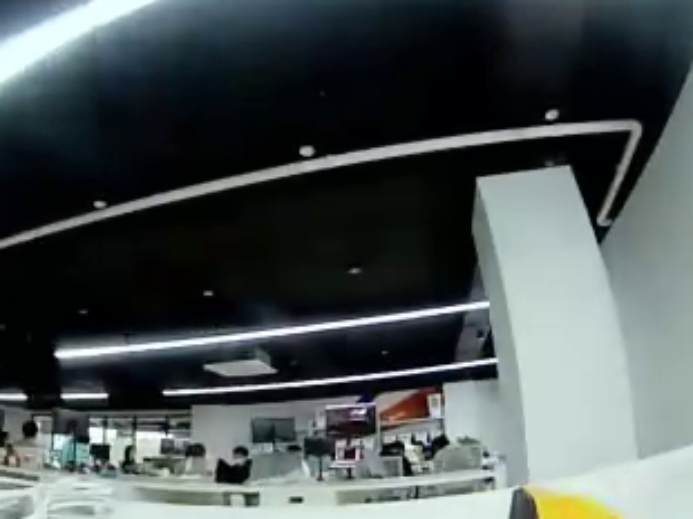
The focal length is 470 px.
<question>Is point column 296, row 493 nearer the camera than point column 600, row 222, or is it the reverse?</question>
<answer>point column 296, row 493</answer>
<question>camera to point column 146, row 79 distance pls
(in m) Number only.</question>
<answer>2.09</answer>
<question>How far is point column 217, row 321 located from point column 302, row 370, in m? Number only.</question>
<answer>1.10</answer>
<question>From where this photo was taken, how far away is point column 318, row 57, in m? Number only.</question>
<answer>2.12</answer>
